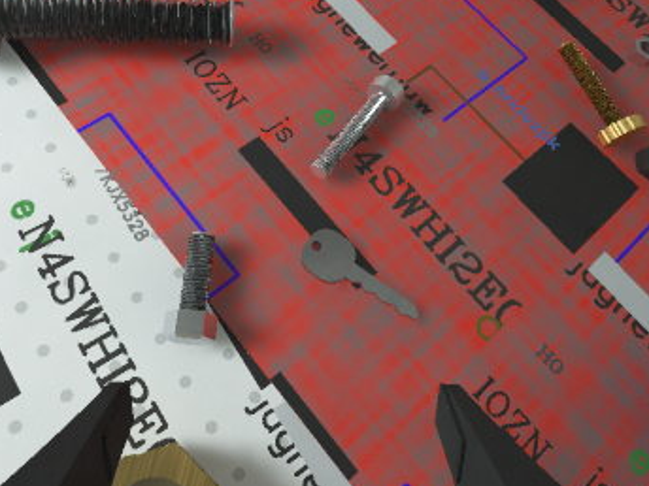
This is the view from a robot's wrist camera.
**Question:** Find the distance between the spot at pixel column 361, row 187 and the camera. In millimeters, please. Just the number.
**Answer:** 234

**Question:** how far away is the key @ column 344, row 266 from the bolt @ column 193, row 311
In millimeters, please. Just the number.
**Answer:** 61

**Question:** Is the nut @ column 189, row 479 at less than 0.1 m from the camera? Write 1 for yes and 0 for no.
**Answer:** 0

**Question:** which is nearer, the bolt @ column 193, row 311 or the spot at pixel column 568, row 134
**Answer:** bolt @ column 193, row 311

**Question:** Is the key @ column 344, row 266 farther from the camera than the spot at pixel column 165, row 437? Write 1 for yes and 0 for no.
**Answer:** 1

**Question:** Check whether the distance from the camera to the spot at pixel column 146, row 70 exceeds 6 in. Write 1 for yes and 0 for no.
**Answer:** 1

